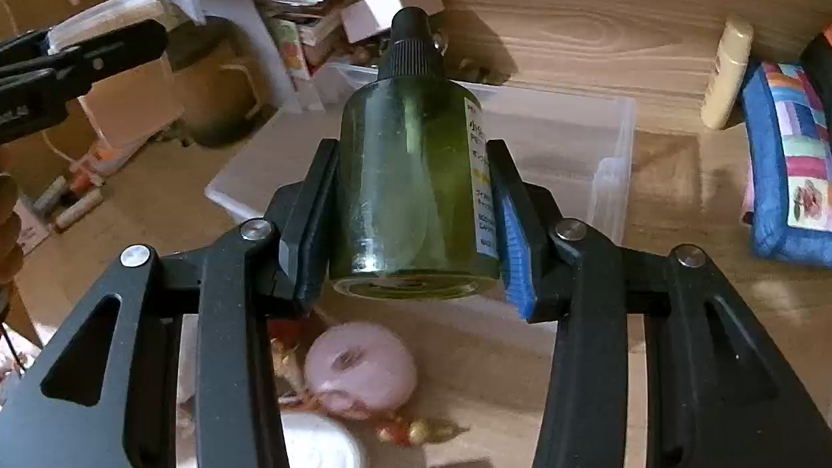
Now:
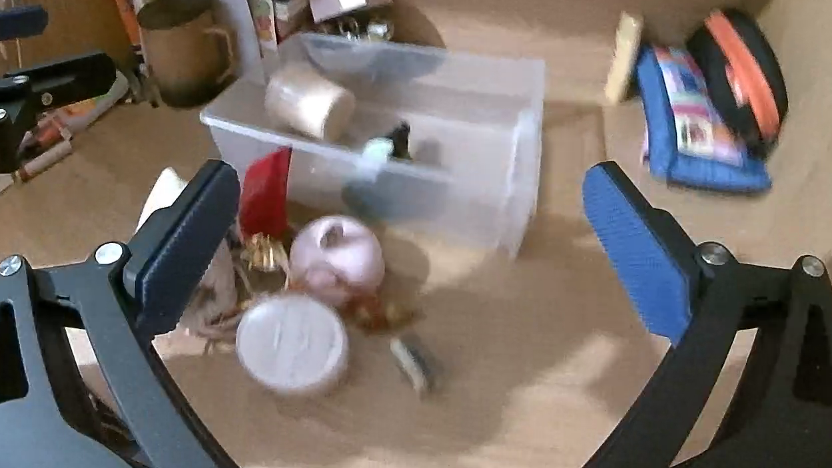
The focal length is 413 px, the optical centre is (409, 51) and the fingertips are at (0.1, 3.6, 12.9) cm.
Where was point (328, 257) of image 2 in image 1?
[342, 379]
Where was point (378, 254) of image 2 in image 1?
[405, 368]
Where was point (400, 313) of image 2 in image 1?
[427, 431]
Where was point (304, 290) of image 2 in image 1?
[318, 410]
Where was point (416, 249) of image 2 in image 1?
[463, 348]
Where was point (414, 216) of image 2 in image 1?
[465, 301]
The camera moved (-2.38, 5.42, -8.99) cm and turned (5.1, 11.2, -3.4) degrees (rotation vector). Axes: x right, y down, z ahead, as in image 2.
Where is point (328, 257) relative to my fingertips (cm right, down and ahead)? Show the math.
Same point in image 1: (342, 379)
Lens distortion: too large to triangulate
Depth by eye ≈ 22.5 cm
Right of the camera ≈ -5.0 cm
Down from the camera ≈ 12.5 cm
Offset = (right, down, depth) - fingertips = (-5.0, 12.5, 22.5) - (0.1, 3.6, 12.9) = (-5.1, 8.9, 9.6) cm
Would closing now pinch that exact spot? no
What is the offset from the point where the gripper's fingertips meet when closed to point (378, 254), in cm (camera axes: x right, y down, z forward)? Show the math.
Same point in image 1: (405, 368)
Lens distortion: too large to triangulate
Depth by eye ≈ 23.9 cm
Right of the camera ≈ -2.0 cm
Down from the camera ≈ 12.9 cm
Offset = (right, down, depth) - fingertips = (-2.0, 12.9, 23.9) - (0.1, 3.6, 12.9) = (-2.1, 9.3, 11.0) cm
Would closing now pinch that exact spot? no
